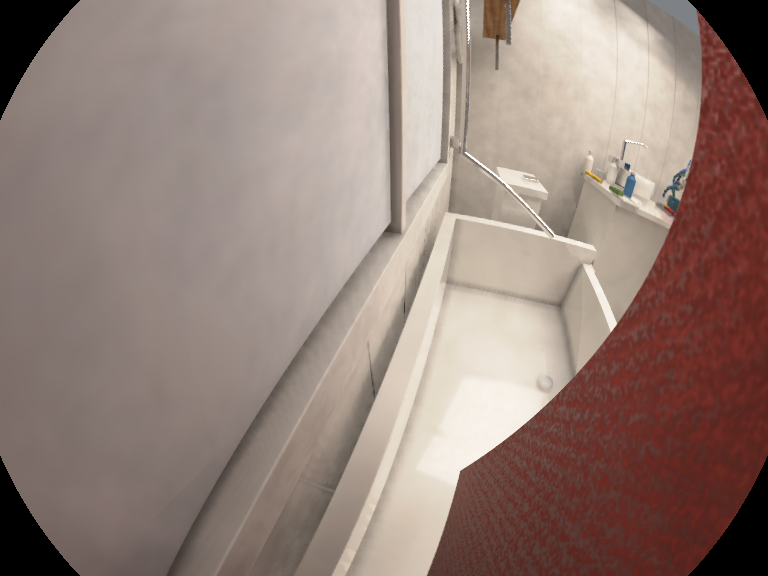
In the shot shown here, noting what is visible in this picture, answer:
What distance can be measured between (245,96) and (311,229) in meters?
0.09

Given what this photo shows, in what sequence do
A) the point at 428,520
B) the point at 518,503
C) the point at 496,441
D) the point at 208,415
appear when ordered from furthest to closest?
the point at 496,441, the point at 428,520, the point at 518,503, the point at 208,415

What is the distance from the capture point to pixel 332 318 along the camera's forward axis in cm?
21.2

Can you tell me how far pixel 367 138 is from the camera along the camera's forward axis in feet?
0.65

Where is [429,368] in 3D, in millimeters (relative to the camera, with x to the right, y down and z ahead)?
(176, 312, 935)

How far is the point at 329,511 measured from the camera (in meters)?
0.29

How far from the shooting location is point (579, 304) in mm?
929

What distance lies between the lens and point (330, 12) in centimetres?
9.1

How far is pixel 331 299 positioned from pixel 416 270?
76.1 centimetres

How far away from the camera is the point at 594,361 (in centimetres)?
12.3

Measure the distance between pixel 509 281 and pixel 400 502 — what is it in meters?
1.09

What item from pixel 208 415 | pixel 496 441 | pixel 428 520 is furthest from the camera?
pixel 496 441

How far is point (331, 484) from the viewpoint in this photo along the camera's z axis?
17.95 inches

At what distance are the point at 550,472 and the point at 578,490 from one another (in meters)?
0.04

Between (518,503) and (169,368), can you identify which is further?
(518,503)

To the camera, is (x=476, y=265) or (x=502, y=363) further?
(x=476, y=265)

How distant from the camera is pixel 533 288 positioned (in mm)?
1151

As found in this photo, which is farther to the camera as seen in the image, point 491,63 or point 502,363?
point 491,63

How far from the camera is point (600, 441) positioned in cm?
8.7

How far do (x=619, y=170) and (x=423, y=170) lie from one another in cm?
178.6

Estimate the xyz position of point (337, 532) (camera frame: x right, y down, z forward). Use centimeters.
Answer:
(-7.4, 39.0, 26.3)

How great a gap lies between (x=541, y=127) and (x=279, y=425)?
2.04m

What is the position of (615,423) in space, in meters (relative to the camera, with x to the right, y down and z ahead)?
(0.125, 0.073, 0.081)
